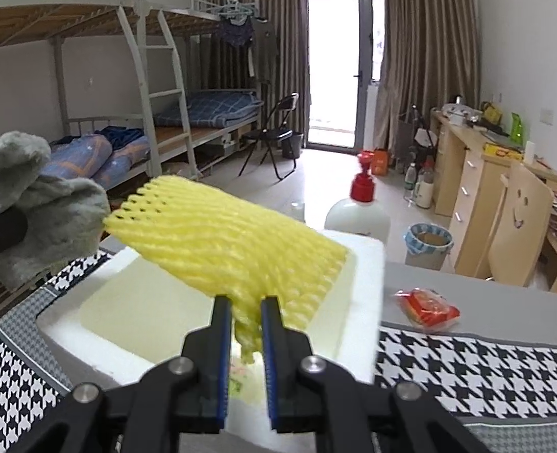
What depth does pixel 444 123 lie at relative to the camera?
2.22 metres

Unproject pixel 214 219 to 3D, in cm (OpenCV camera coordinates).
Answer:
(-2.9, -0.3, 13.9)

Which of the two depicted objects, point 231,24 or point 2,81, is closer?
point 2,81

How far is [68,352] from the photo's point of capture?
0.12 m

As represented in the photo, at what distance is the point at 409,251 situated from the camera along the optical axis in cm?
152.5

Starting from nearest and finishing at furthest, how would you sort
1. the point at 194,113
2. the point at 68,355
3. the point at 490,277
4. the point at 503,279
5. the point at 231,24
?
the point at 68,355 < the point at 503,279 < the point at 490,277 < the point at 231,24 < the point at 194,113

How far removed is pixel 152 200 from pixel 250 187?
100.04 inches

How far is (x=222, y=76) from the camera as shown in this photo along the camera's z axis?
3614mm

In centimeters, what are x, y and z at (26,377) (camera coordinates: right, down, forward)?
(-28.5, 17.8, 24.1)

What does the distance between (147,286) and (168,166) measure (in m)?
2.33

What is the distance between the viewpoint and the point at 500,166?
4.089ft

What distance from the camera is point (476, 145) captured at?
146.2 centimetres

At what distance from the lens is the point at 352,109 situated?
3511 millimetres

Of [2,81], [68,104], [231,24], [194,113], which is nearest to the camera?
[2,81]

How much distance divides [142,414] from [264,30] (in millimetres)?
3656

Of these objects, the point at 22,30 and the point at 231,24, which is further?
the point at 231,24

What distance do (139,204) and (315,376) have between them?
0.13 metres

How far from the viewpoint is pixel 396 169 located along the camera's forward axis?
3180 mm

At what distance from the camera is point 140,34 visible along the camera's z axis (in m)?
1.49

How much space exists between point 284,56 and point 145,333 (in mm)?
3692

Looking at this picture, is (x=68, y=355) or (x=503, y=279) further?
(x=503, y=279)

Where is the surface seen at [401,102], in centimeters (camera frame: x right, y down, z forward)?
(134.8, -131.4, 301.5)

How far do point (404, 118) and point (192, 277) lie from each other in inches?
136.75
